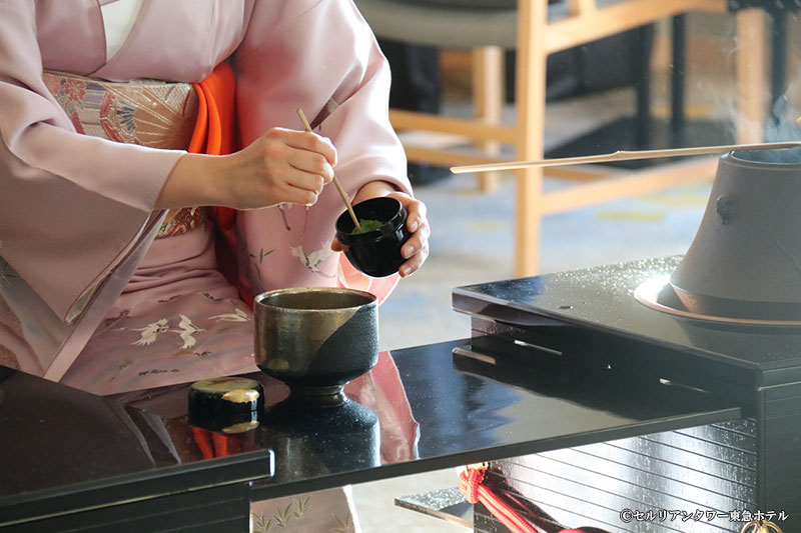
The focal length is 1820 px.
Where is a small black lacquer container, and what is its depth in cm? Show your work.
Location: (377, 240)
Endpoints: (369, 275), (380, 197)
Size in the image = sqrt((380 - 369)**2 + (275 - 197)**2) = 79 px
True size ~ 7.9 cm
Depth = focal length * true size / size in the image = 1820 * 7.9 / 79 = 182.0 cm
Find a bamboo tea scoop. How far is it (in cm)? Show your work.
Location: (334, 178)
Endpoints: (298, 107), (360, 232)
Size in the image = sqrt((360 - 298)**2 + (232 - 107)**2) = 140 px
True size ~ 13.6 cm
Depth = focal length * true size / size in the image = 1820 * 13.6 / 140 = 176.8 cm
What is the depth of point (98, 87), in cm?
203.9
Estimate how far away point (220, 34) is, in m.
2.107
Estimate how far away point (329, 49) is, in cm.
216.4
